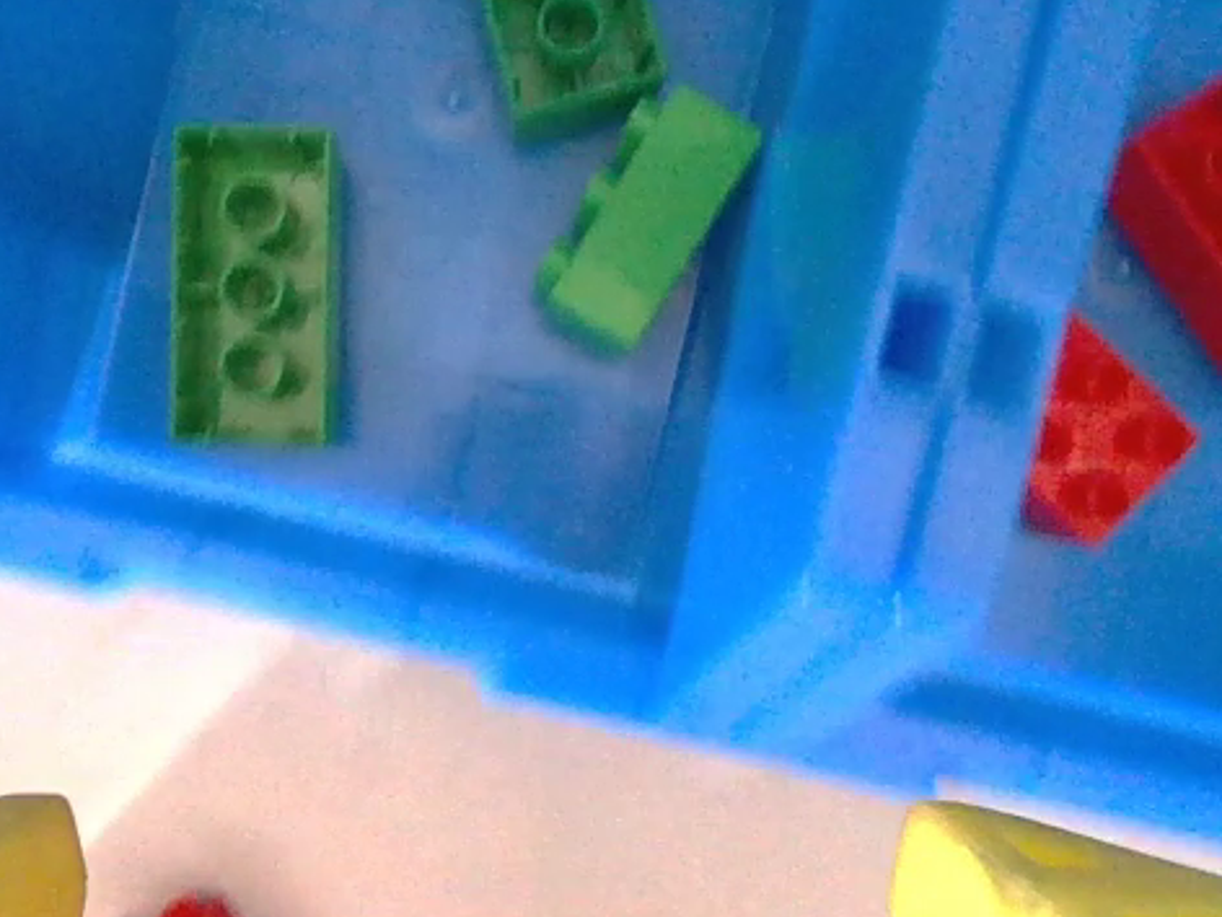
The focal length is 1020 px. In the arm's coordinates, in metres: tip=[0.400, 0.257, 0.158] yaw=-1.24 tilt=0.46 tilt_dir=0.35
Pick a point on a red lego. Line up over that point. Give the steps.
Red lego: at (1210, 198)
Going straight down, the gripper lands at: (492, 675)
Error right in the picture ≈ 0.143 m
Error up in the picture ≈ 0.091 m
Picture right, in the arm's axes = (cos(yaw), sin(yaw)) = (cos(-1.24), sin(-1.24)) = (0.325, -0.946)
Picture up, in the arm's axes = (-sin(yaw), cos(yaw)) = (0.946, 0.325)
Move = error right * picture right + error up * picture up = 0.143 * (0.325, -0.946) + 0.091 * (0.946, 0.325) = (0.133, -0.106) m
Goal = tip + move = (0.400, 0.257) + (0.133, -0.106) = (0.533, 0.151) m
Length of the move = sqrt(0.133^2 + (-0.106)^2) = 0.170 m
Lined up already (within 0.02 m)? 0.170 >= 0.02, so no
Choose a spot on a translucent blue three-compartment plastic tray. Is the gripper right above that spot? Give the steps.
Translucent blue three-compartment plastic tray: at (736, 534)
Going straight down, the gripper lands at: (492, 675)
Error right in the picture ≈ 0.037 m
Error up in the picture ≈ 0.027 m
Picture right, in the arm's axes = (cos(yaw), sin(yaw)) = (cos(-1.24), sin(-1.24)) = (0.325, -0.946)
Picture up, in the arm's axes = (-sin(yaw), cos(yaw)) = (0.946, 0.325)
Move = error right * picture right + error up * picture up = 0.037 * (0.325, -0.946) + 0.027 * (0.946, 0.325) = (0.038, -0.026) m
Goal = tip + move = (0.400, 0.257) + (0.038, -0.026) = (0.438, 0.231) m
Length of the move = sqrt(0.038^2 + (-0.026)^2) = 0.046 m
Lined up (within 0.02 m)? 0.046 >= 0.02, so no
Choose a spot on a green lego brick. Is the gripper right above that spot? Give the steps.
Green lego brick: at (570, 24)
Going straight down, the gripper lands at: (492, 675)
Error right in the picture ≈ 0.015 m
Error up in the picture ≈ 0.126 m
Picture right, in the arm's axes = (cos(yaw), sin(yaw)) = (cos(-1.24), sin(-1.24)) = (0.325, -0.946)
Picture up, in the arm's axes = (-sin(yaw), cos(yaw)) = (0.946, 0.325)
Move = error right * picture right + error up * picture up = 0.015 * (0.325, -0.946) + 0.126 * (0.946, 0.325) = (0.124, 0.027) m
Goal = tip + move = (0.400, 0.257) + (0.124, 0.027) = (0.524, 0.284) m
Length of the move = sqrt(0.124^2 + 0.027^2) = 0.127 m
Lined up (within 0.02 m)? 0.127 >= 0.02, so no
